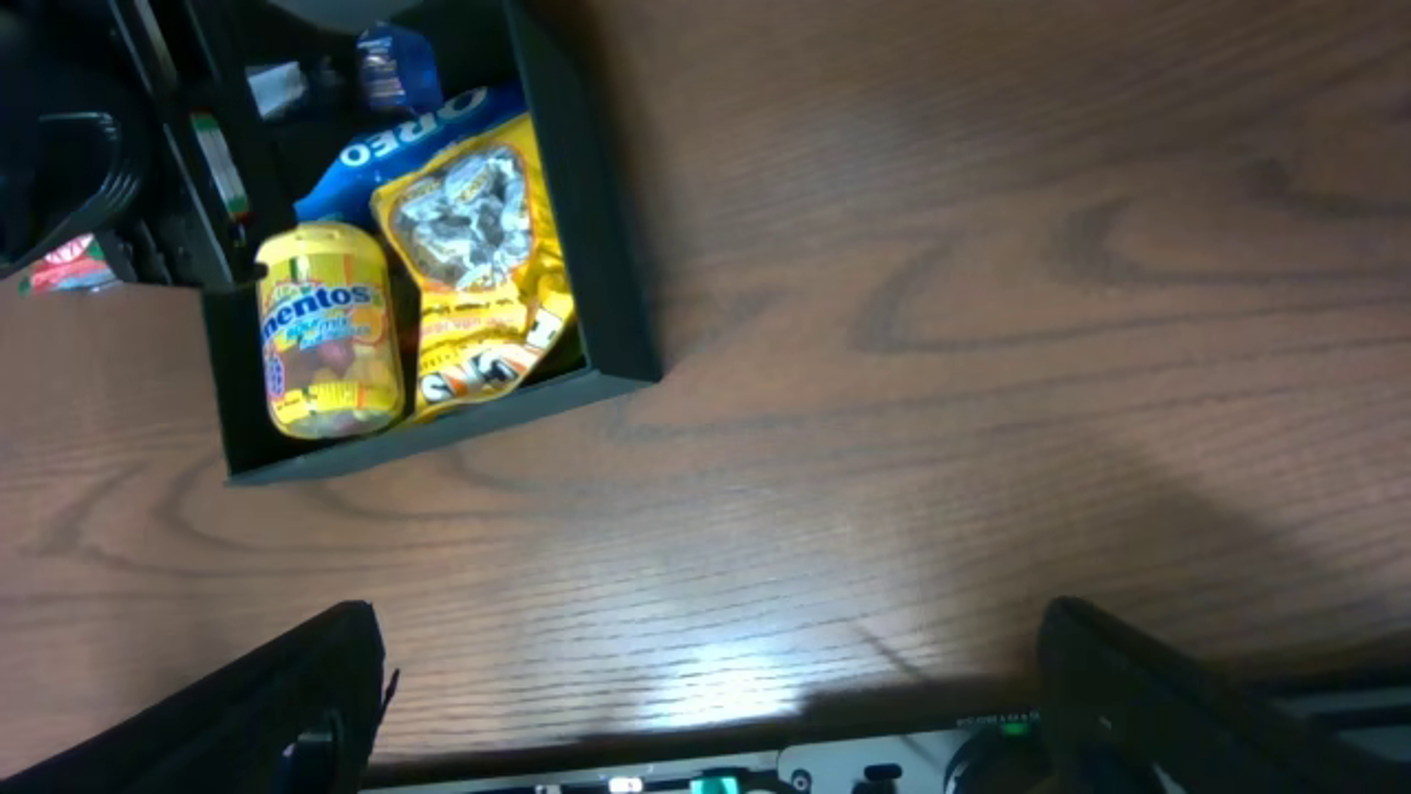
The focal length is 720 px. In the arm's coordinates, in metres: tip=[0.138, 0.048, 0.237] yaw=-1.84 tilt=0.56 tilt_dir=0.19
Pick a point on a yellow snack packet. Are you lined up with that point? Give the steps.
Yellow snack packet: pixel (464, 212)
Where the gripper would land: (847, 505)
Gap right in the image ≈ -0.169 m
Gap up in the image ≈ 0.135 m
Image right, in the arm's axes = (cos(yaw), sin(yaw)) = (cos(-1.84), sin(-1.84)) = (-0.266, -0.964)
Image up, in the arm's axes = (-sin(yaw), cos(yaw)) = (0.964, -0.266)
Move = gap right × image right + gap up × image up = -0.169 × (-0.266, -0.964) + 0.135 × (0.964, -0.266) = (0.175, 0.127) m
New position = tip + move = (0.138, 0.048) + (0.175, 0.127) = (0.313, 0.175) m
Distance to move = √(0.175² + 0.127²) = 0.216 m
Lined up (within 0.02 m)? 0.216 ≥ 0.02, so no
